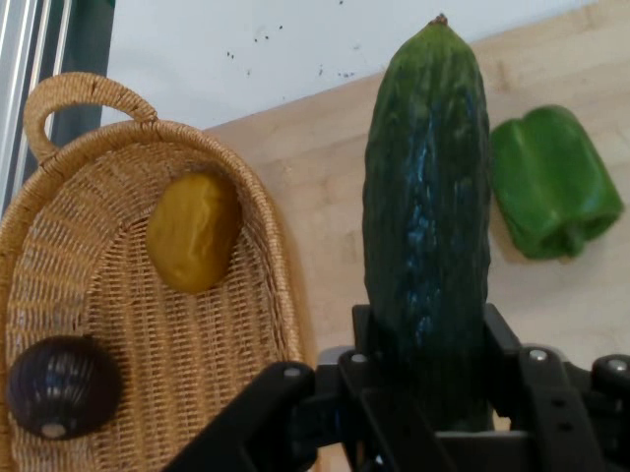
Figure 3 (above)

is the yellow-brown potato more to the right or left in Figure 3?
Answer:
Left
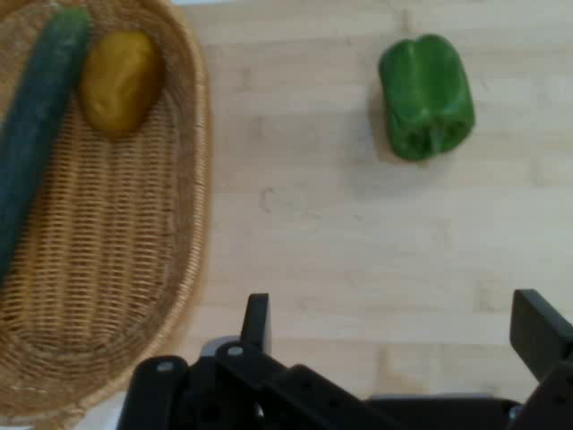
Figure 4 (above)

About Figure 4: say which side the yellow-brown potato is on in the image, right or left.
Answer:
Left
